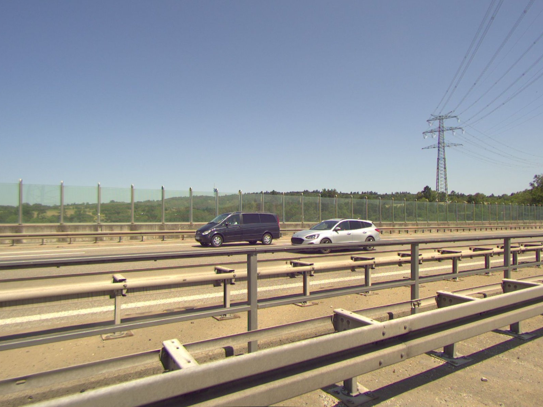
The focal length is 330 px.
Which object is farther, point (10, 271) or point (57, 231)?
point (57, 231)

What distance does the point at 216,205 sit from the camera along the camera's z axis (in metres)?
25.3

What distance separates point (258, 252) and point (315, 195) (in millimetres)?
17727

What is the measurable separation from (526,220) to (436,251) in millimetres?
54437

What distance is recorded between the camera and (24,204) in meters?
18.7

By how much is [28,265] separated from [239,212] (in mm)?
17110

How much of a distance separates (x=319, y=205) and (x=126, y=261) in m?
21.8

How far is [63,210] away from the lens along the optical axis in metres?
19.6

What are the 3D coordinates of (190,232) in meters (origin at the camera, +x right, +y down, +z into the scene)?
(-5.82, 1.98, 23.85)

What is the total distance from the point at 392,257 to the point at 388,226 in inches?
437

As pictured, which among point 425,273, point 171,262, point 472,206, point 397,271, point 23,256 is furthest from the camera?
point 472,206

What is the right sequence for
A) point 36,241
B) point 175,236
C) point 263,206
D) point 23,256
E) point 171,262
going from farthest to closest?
1. point 263,206
2. point 175,236
3. point 36,241
4. point 23,256
5. point 171,262

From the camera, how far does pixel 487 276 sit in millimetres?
7189

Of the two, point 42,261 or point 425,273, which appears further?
point 42,261

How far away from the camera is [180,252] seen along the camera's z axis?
13419mm

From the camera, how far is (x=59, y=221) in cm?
1950

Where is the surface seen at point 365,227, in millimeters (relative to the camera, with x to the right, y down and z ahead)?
(4398, 1068, 15794)

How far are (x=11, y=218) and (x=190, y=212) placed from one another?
10422 mm

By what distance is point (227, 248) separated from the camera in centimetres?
1505

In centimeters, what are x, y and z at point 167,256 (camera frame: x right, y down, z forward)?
(-377, 187, 1202)

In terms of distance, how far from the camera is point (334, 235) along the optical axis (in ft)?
51.3

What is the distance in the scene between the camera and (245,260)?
10810 millimetres

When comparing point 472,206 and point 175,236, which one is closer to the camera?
point 175,236
